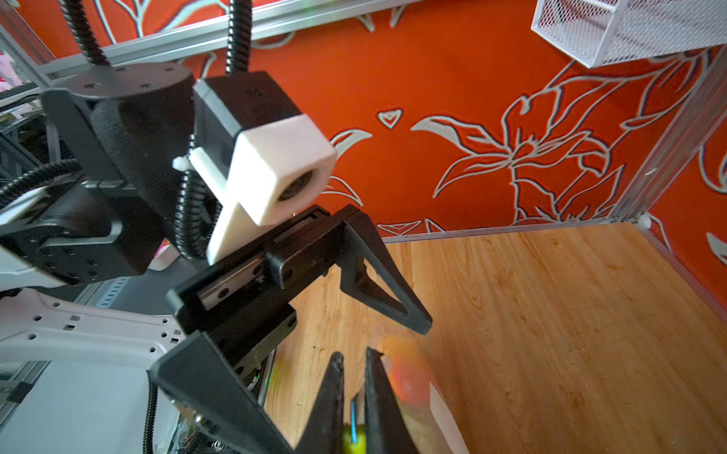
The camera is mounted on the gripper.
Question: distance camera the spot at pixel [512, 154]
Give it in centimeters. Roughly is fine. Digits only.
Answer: 49

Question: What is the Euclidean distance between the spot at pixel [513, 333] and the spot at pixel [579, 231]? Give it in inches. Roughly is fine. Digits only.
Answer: 11

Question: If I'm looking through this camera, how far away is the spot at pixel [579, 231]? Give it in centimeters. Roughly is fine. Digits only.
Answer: 52

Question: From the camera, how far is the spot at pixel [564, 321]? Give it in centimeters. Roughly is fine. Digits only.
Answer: 42

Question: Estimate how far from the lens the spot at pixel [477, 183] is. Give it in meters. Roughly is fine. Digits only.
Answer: 0.54

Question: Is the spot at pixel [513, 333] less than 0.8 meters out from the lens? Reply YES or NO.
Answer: YES

